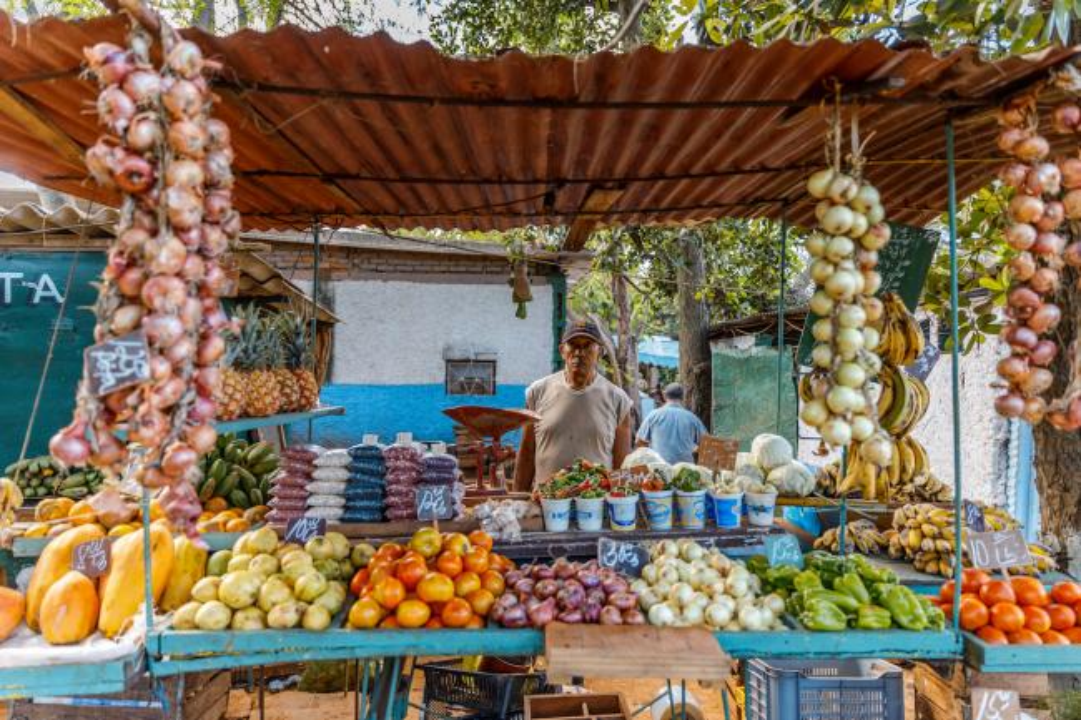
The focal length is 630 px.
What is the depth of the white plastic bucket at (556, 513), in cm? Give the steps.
Opposite edges: (556, 498), (556, 532)
Actual size ≈ 18.4 cm
Size in the image = 532 - 498 = 34 px
Distance from the camera = focal length * actual size / size in the image = 630 * 18.4 / 34 = 340.9 cm
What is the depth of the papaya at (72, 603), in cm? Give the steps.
Opposite edges: (69, 571), (69, 644)
Actual size ≈ 31.3 cm
Size in the image = 644 - 571 = 73 px
Distance from the camera = focal length * actual size / size in the image = 630 * 31.3 / 73 = 270.1 cm
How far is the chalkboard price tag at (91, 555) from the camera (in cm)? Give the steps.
Opposite edges: (94, 539), (94, 579)
Actual size ≈ 18.3 cm
Size in the image = 579 - 539 = 40 px
Distance from the camera = focal length * actual size / size in the image = 630 * 18.3 / 40 = 288.2 cm
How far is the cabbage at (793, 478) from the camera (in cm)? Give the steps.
Opposite edges: (765, 479), (816, 479)
Actual size ≈ 35.2 cm
Size in the image = 816 - 765 = 51 px
Distance from the camera = focal length * actual size / size in the image = 630 * 35.2 / 51 = 434.8 cm
